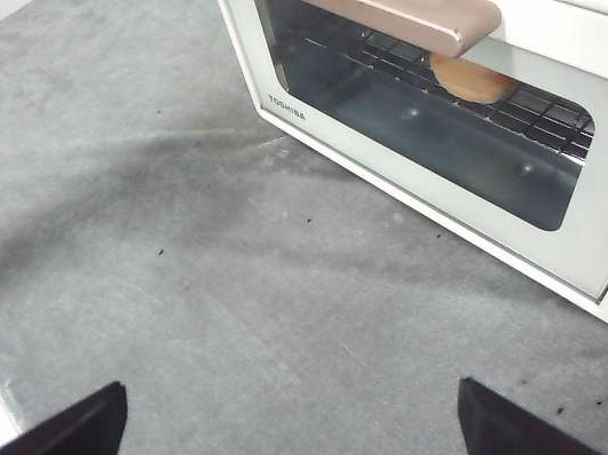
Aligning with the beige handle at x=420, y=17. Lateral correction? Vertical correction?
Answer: 1.9 inches right; 3.6 inches up.
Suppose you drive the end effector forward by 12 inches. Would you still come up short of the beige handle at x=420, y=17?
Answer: No.
